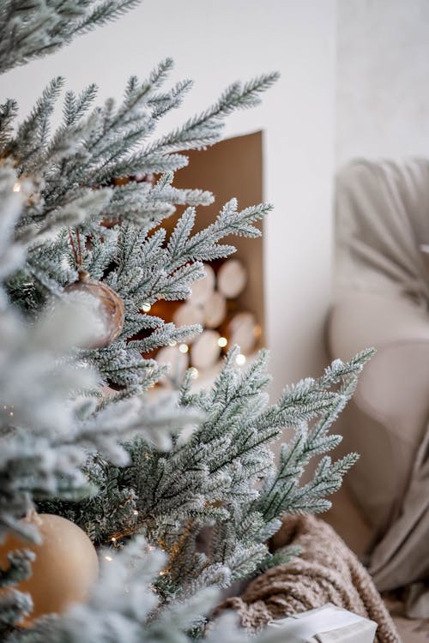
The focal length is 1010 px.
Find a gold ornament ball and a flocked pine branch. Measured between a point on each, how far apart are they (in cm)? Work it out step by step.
Gold ornament ball: pixel (105, 307), depth ≈ 96.2 cm
Flocked pine branch: pixel (226, 477), depth ≈ 102.1 cm
Gap across the image ≈ 20.5 cm
Depth gap = 102.1 − 96.2 = 5.9 cm
Distance = √(gap across the image² + depth gap²) = √(20.5² + 5.9²) = 21.3 cm
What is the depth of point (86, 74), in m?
1.291
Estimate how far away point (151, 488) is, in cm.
103.7
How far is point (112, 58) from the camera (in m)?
1.320
